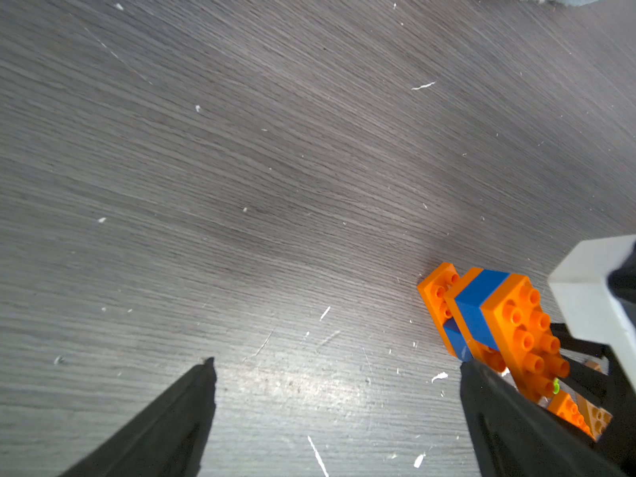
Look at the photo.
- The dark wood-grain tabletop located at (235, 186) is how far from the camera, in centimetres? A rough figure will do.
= 16
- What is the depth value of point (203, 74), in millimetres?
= 150
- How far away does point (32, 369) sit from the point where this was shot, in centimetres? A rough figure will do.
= 13
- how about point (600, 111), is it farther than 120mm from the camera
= yes
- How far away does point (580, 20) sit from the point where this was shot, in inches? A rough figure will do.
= 10
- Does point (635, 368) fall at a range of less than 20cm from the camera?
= yes
